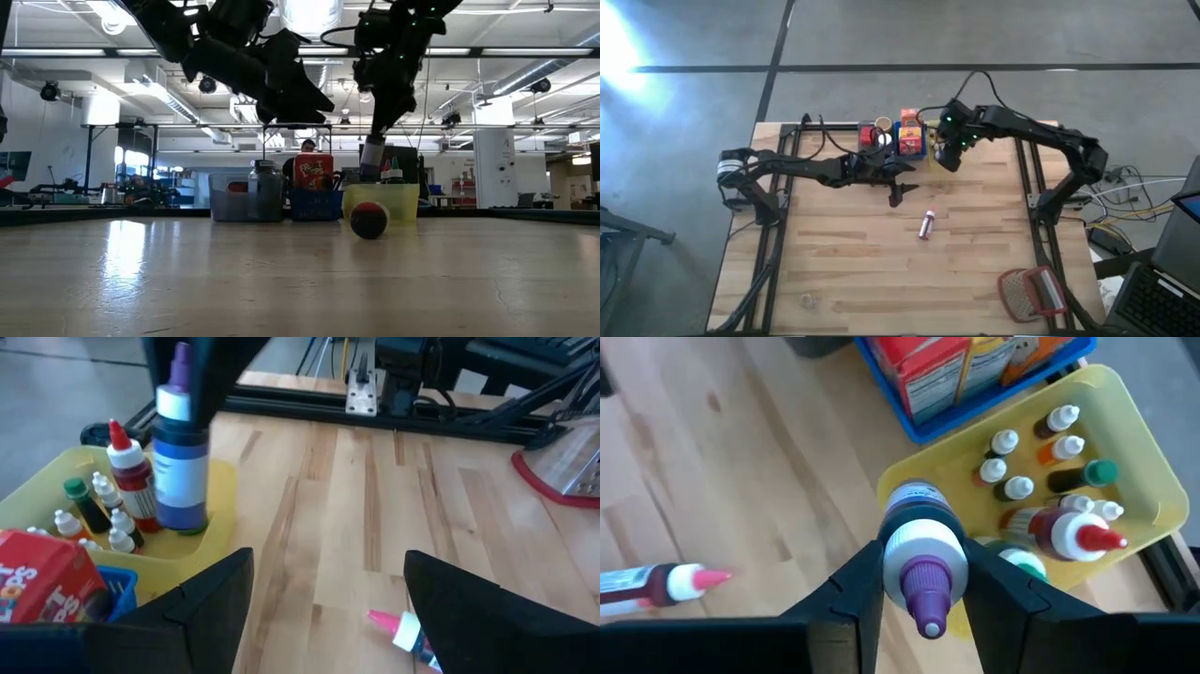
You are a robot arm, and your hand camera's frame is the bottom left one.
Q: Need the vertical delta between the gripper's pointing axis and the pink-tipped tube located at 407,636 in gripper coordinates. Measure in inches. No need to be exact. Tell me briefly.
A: You need 5 inches down.
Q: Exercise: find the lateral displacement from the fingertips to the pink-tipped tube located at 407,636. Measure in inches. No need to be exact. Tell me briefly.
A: Best guess: 3 inches to the right.
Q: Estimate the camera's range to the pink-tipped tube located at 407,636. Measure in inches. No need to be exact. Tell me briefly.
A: 9 inches or so.
